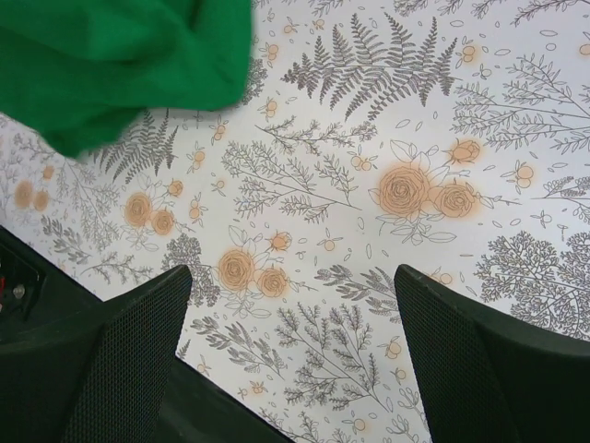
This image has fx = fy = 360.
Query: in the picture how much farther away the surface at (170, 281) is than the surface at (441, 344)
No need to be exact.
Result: 2 cm
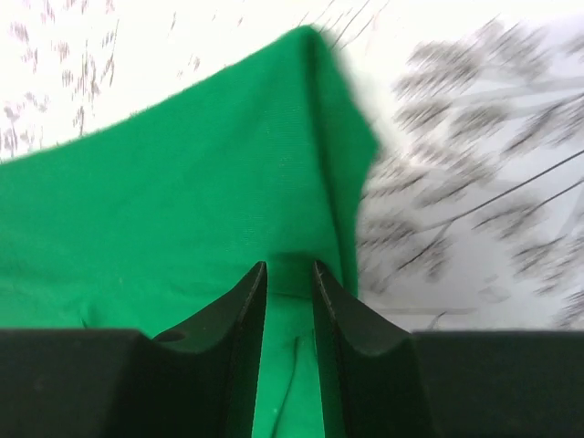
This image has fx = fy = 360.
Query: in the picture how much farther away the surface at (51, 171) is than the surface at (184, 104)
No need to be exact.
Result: 7 cm
